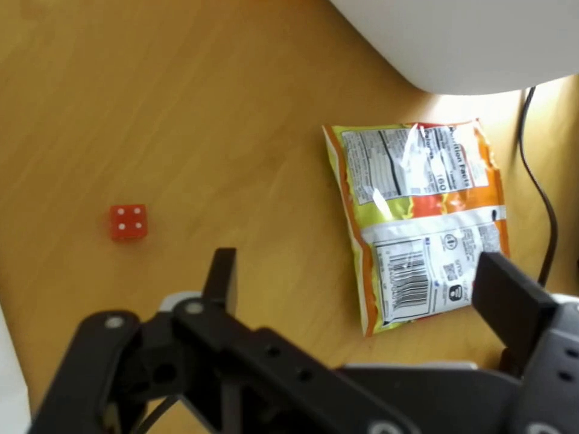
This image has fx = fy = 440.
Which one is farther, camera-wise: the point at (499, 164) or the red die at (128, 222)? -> point at (499, 164)
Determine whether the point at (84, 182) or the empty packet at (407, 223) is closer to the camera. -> point at (84, 182)
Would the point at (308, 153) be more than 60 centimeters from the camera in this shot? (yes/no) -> no
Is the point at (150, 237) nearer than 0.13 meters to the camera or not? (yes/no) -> no
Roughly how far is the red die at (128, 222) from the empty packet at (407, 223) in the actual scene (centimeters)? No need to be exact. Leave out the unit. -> 15
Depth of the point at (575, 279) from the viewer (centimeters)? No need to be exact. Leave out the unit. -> 34
